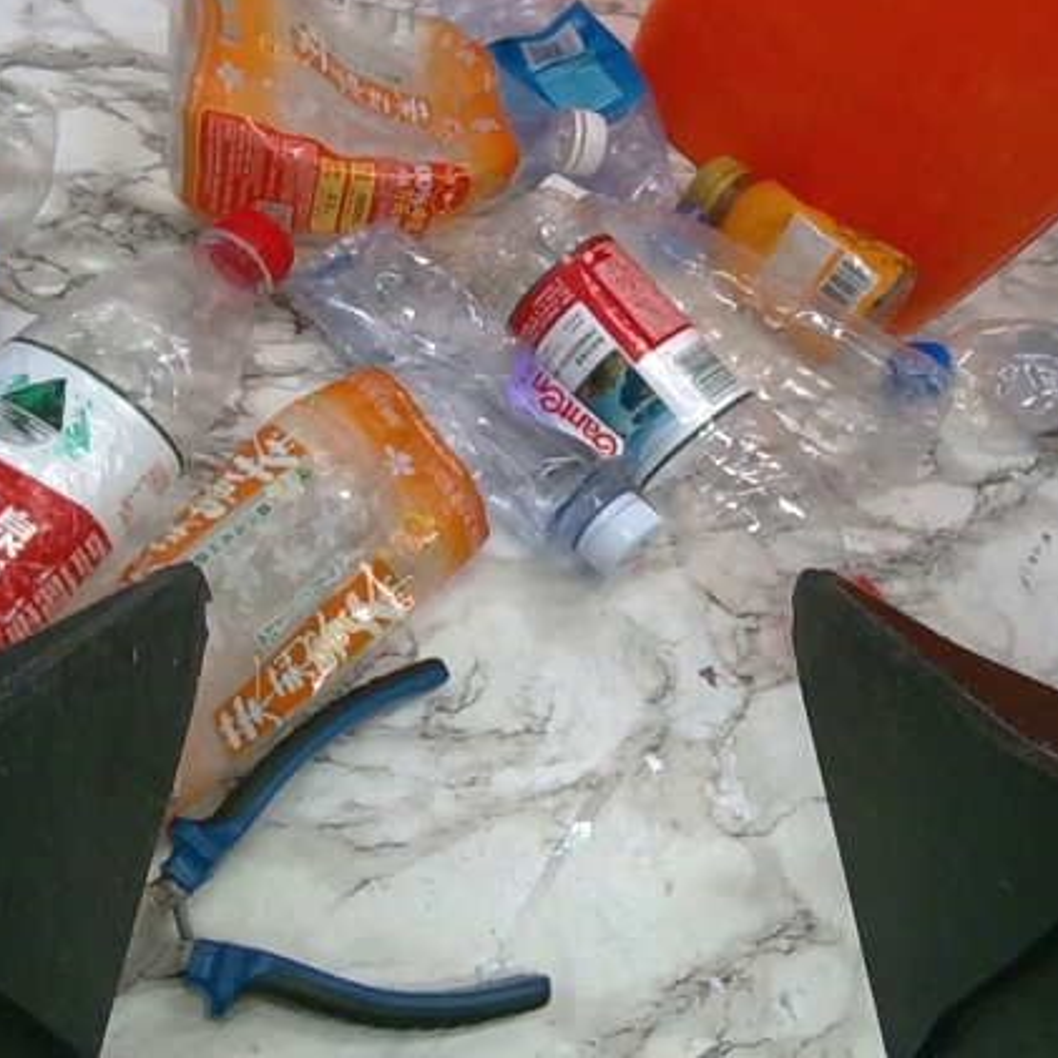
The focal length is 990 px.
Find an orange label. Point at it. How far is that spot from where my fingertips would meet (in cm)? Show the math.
Where the fingertips would meet: at (498, 592), depth ≈ 14.9 cm
Orange label: at (270, 41), depth ≈ 39.6 cm
Ahead = object depth - fingertip depth = 39.6 - 14.9 = 24.7 cm
Right of the fingertips ≈ -10.4 cm
Down from the fingertips ≈ -19.1 cm
Total distance = sqrt(ahead^2 + right^2 + down^2) = sqrt(24.7^2 + (-10.4)^2 + (-19.1)^2) = 32.9 cm
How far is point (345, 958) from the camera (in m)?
0.305
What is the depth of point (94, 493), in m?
0.300
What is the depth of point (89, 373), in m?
0.310
